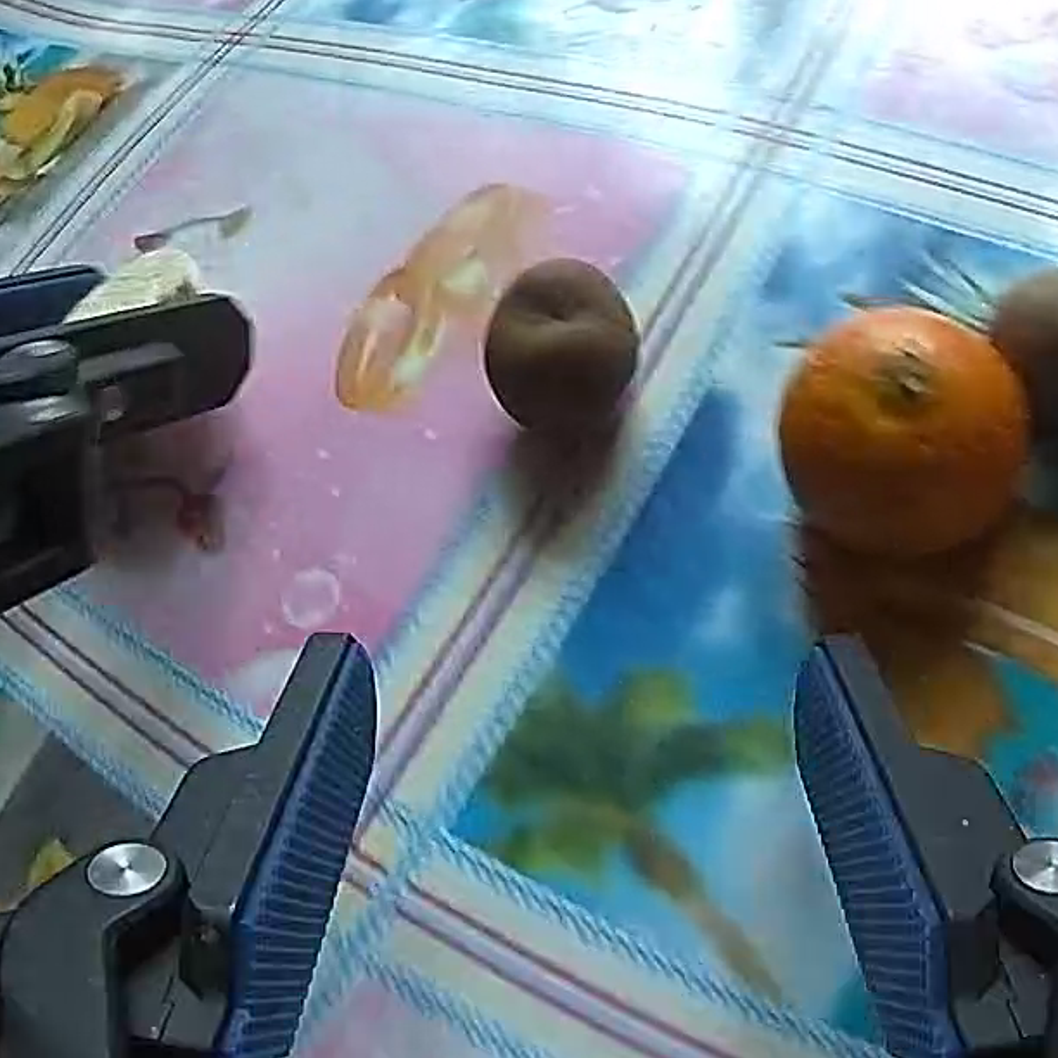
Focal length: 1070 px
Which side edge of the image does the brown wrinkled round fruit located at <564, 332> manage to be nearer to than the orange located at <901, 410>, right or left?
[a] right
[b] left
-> b
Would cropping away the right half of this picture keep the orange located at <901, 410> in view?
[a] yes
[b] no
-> b
